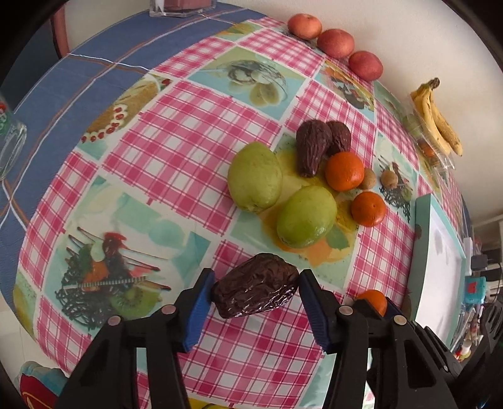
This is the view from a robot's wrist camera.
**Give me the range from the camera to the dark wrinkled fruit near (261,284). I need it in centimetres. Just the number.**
10.5

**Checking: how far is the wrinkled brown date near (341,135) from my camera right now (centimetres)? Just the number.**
16.3

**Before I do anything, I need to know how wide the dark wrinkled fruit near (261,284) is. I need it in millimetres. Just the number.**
33

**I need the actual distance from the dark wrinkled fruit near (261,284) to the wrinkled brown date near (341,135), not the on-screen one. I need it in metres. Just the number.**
0.156

